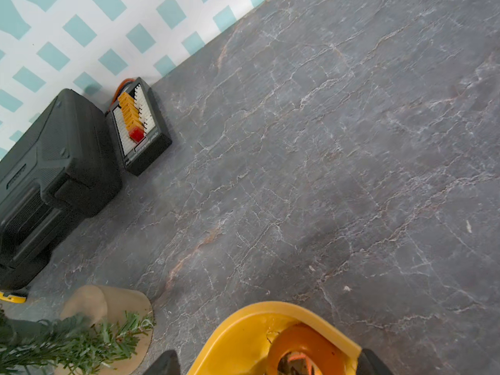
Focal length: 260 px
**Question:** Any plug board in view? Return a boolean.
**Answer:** True

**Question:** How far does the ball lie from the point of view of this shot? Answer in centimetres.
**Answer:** Not in view

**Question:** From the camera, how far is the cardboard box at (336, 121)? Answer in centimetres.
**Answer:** Not in frame

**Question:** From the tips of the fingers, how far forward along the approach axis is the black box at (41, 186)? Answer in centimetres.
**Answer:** About 23.5 cm

